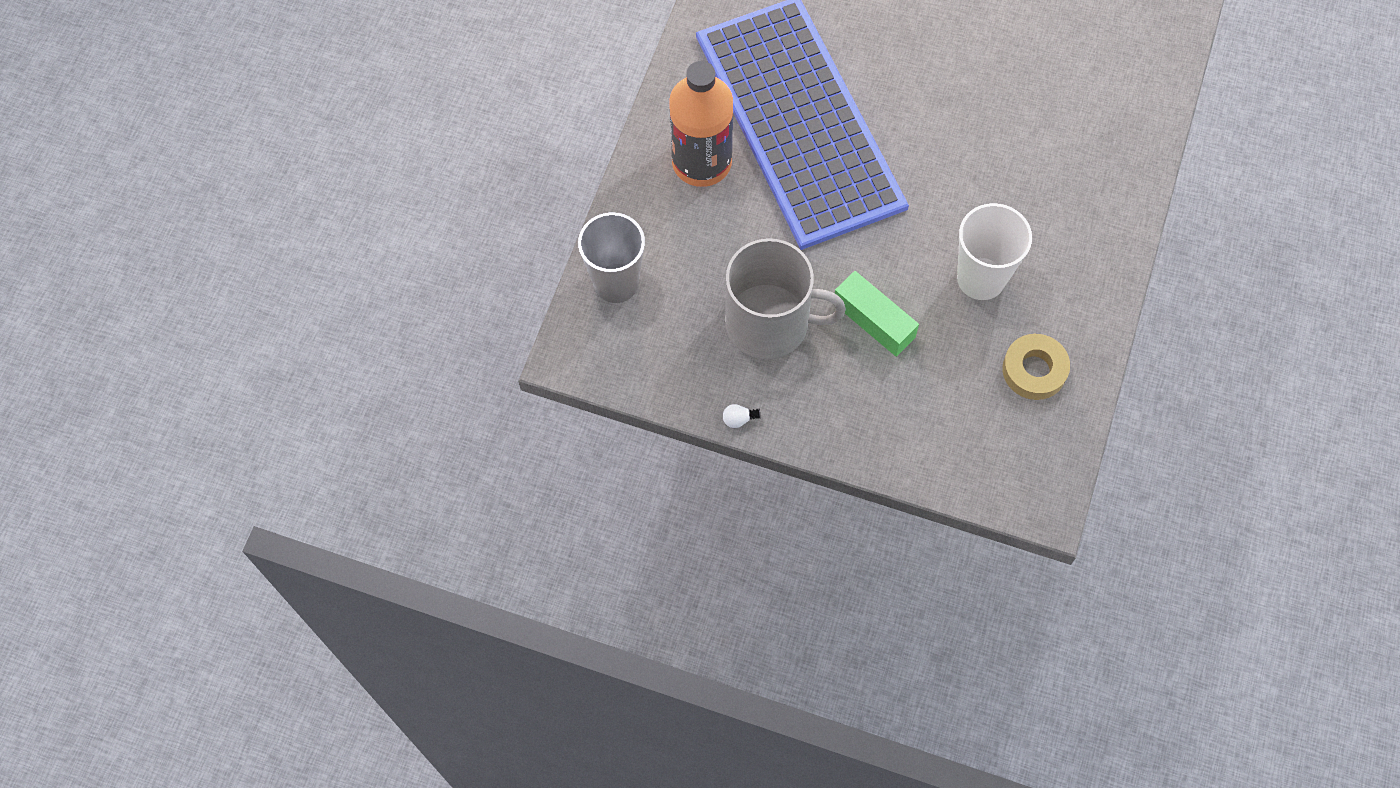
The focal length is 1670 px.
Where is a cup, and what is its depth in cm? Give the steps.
Location: (613, 251)
Endpoints: (611, 213), (611, 302)
Apparent size = 302 - 213 = 89 px
Real size ≈ 9.6 cm
Depth = focal length * real size / apparent size = 1670 * 9.6 / 89 = 180.1 cm
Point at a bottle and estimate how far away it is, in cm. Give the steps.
Location: (701, 126)
Endpoints: (670, 124), (732, 124)
Apparent size = 732 - 670 = 62 px
Real size ≈ 6.6 cm
Depth = focal length * real size / apparent size = 1670 * 6.6 / 62 = 177.8 cm
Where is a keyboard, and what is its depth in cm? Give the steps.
Location: (802, 123)
Endpoints: (750, 146), (851, 96)
Apparent size = sqrt((851 - 750)^2 + (146 - 96)^2) = 113 px
Real size ≈ 13.0 cm
Depth = focal length * real size / apparent size = 1670 * 13.0 / 113 = 192.1 cm
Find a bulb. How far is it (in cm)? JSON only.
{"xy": [739, 415], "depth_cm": 174.0}
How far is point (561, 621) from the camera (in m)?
2.305
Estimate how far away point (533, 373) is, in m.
1.785
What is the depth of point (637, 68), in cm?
264.6
